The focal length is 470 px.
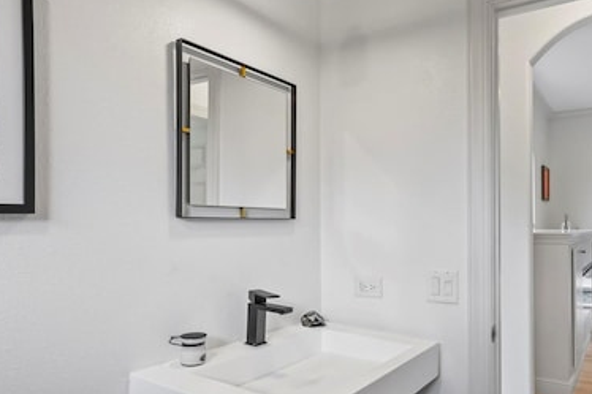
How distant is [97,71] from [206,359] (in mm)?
847

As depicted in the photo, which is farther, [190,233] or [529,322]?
[529,322]

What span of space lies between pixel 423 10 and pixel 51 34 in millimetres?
1195

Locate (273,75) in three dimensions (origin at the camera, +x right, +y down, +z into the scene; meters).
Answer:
(-0.07, -0.45, 1.79)

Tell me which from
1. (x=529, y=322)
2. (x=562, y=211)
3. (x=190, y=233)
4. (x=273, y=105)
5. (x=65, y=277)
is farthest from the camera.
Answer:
(x=562, y=211)

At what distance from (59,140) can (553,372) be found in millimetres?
3329

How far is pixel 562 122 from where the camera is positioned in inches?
237

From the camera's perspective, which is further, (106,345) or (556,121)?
(556,121)

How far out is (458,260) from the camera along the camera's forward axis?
1.59m

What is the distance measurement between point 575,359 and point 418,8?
297 cm

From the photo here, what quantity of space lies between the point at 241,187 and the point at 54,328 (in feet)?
2.27

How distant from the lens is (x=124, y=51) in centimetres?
136

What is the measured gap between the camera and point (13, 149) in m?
1.12

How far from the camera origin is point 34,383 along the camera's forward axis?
1.15 meters

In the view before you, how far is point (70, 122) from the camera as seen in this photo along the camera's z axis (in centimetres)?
124

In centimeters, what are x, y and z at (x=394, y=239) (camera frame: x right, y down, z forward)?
(39, 17, 175)

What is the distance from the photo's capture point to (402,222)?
5.69ft

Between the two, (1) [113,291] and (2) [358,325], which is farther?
(2) [358,325]

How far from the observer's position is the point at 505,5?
1.53 meters

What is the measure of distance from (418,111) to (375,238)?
1.69 ft

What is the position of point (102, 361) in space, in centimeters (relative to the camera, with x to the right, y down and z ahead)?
(-48, 42, 127)

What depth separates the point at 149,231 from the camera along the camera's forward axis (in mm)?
1391

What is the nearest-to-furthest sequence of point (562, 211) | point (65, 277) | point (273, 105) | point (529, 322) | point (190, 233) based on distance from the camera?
point (65, 277)
point (190, 233)
point (273, 105)
point (529, 322)
point (562, 211)
